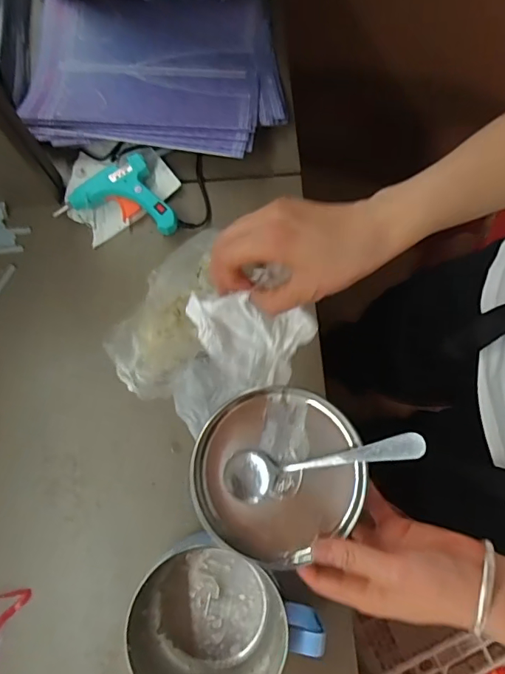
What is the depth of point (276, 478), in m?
0.357
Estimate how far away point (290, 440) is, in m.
0.366
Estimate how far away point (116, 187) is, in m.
0.562
